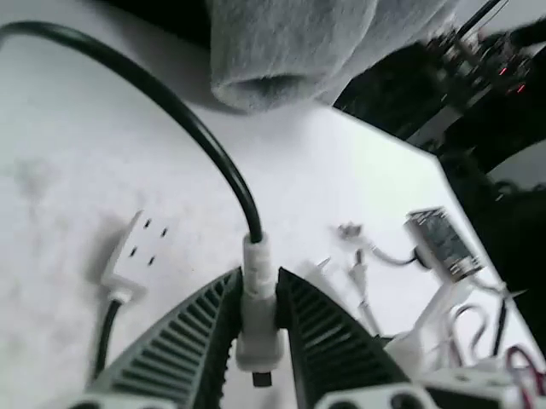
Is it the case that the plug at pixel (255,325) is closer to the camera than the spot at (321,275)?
Yes.
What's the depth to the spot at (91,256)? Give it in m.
0.235 metres.
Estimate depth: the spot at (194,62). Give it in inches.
17.1 inches.
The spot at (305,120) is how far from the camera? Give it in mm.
507 millimetres.
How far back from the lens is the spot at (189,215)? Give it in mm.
299 millimetres.
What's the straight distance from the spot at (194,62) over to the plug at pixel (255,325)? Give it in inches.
15.0 inches.
